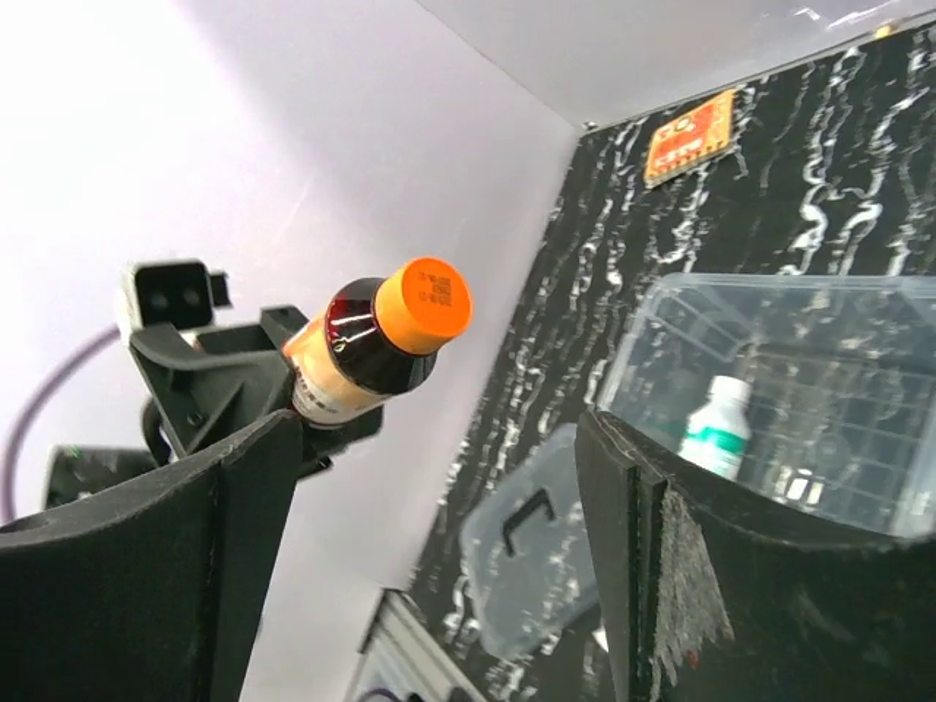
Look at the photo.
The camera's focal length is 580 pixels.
<question>Assuming grippers parked at each side edge of the image and the closer one picks things up, will the left gripper pick up the white bottle near [717, 435]?</question>
<answer>No.</answer>
<question>To decrease the gap between the brown bottle near [361, 354] and the white bottle near [717, 435] by moving only the brown bottle near [361, 354], do I sweep it left or right in the image?</question>
<answer>Right.</answer>
<question>With equal real widths, which would appear narrower in the image: the white bottle near [717, 435] or the brown bottle near [361, 354]?</question>
<answer>The white bottle.</answer>
<question>Suppose a depth sensor's output is colored so far things are bright and near things are dark. Which of the white bottle near [717, 435] or the brown bottle near [361, 354] shows up brighter?</question>
<answer>The white bottle.</answer>
